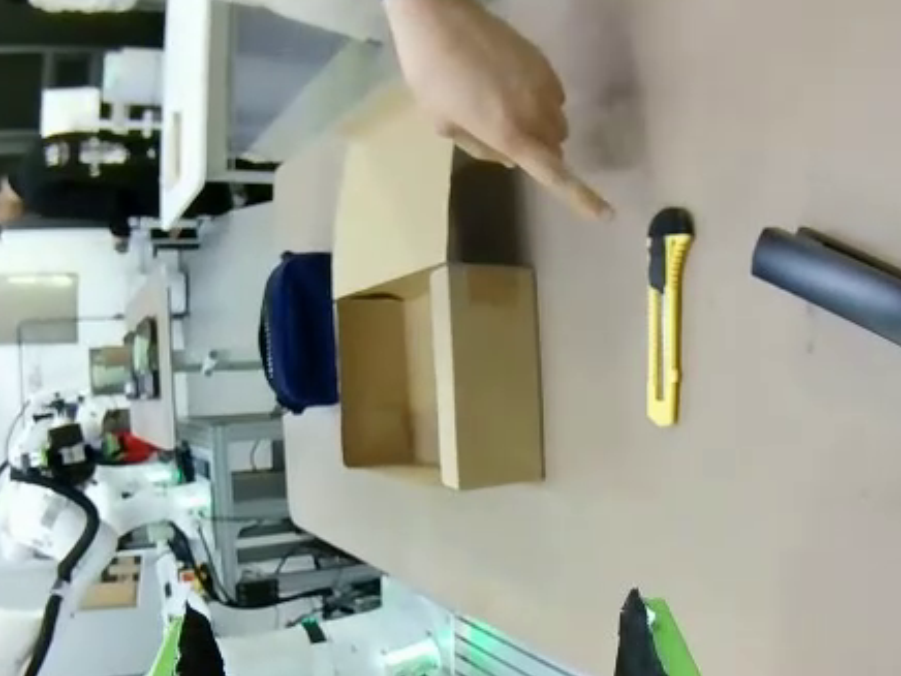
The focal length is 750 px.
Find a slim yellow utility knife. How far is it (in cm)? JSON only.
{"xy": [666, 321], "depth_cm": 48.7}
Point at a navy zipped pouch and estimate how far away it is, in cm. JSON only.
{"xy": [296, 329], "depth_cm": 97.3}
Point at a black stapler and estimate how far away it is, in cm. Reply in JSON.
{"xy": [862, 292], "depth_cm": 31.9}
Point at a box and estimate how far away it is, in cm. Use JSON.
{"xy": [443, 373], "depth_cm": 60.1}
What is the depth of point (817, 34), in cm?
35.4
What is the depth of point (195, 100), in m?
1.83
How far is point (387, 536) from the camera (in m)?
0.92
